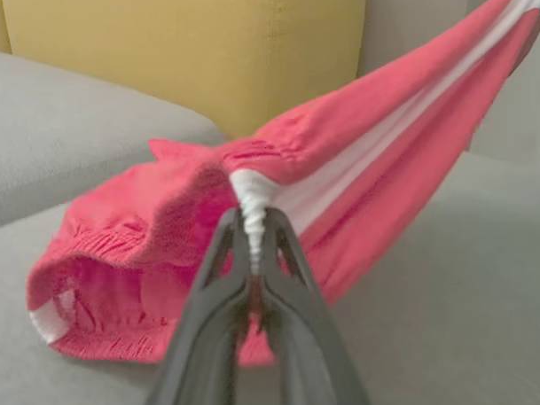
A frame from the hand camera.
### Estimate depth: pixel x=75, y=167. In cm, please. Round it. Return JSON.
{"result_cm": 55}

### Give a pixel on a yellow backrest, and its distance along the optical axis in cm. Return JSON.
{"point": [182, 8], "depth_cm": 79}

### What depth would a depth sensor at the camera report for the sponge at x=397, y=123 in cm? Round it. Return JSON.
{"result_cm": null}

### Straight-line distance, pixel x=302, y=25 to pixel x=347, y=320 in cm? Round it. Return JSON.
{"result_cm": 60}

